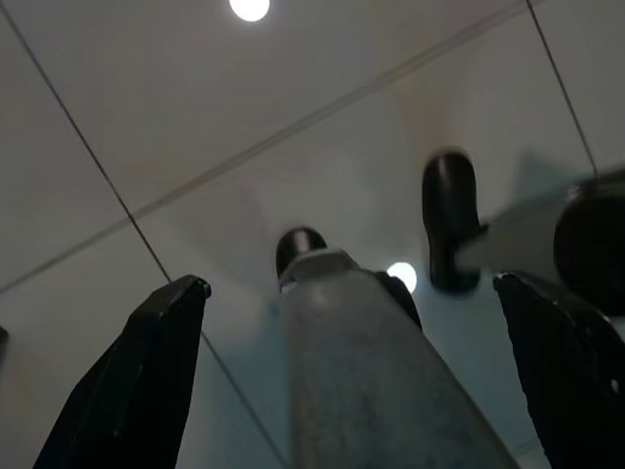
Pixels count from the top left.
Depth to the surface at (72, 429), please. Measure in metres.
0.068 metres.

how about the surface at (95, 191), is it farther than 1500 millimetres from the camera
Nope.

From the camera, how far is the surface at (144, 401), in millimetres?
77 millimetres.

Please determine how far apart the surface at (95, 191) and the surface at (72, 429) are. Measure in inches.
23.5 inches.

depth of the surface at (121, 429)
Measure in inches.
2.8 inches.

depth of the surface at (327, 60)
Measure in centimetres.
62.1 centimetres.

